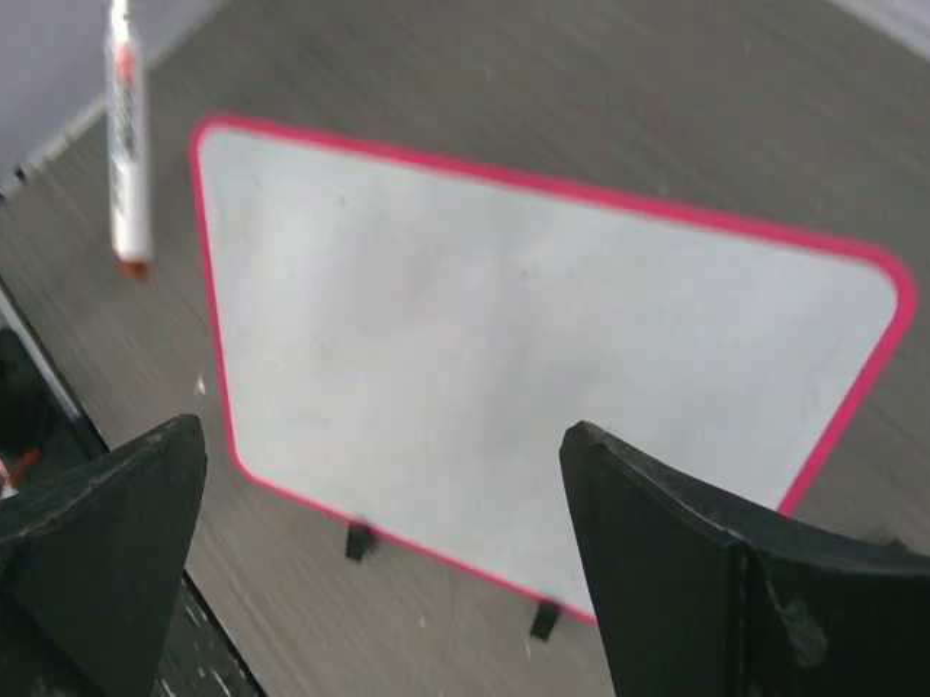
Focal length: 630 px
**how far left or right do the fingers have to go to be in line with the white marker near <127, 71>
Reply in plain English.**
Measured left/right from the fingertips, the white marker near <127, 71> sits 7.4 centimeters to the left.

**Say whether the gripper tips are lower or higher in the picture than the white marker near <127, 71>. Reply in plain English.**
The gripper tips are lower in the picture.

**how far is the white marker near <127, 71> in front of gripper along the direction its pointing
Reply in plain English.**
The along-axis distance from the fingertips to the white marker near <127, 71> works out to 9.8 centimeters.

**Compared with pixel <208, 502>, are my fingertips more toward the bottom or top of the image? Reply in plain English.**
The fingertips are closer to the top edge than pixel <208, 502>.

